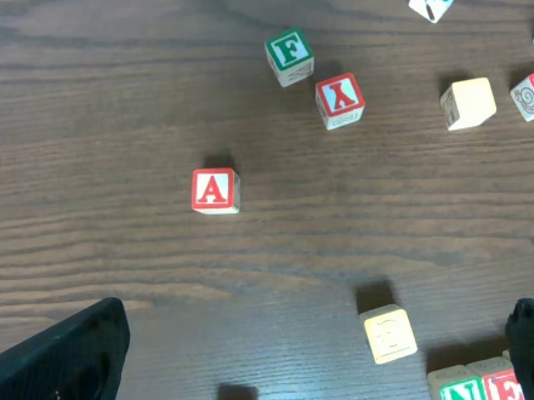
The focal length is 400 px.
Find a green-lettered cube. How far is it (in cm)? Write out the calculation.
Position in the image: (289, 50)
Edge pixels: (280, 35), (301, 79)
Size in pixels = sqrt((301 - 280)^2 + (79 - 35)^2) = 49 px
Real size: about 3.9 cm
Distance from the camera = focal length * real size / size in pixels = 400 * 3.9 / 49 = 31.8 cm
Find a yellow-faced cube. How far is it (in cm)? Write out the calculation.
Position in the image: (386, 320)
Edge pixels: (380, 308), (397, 358)
Size in pixels = sqrt((397 - 380)^2 + (358 - 308)^2) = 53 px
Real size: about 3.4 cm
Distance from the camera = focal length * real size / size in pixels = 400 * 3.4 / 53 = 25.7 cm
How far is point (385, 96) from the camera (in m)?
0.34
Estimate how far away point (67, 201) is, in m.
0.32
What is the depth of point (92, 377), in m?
0.08
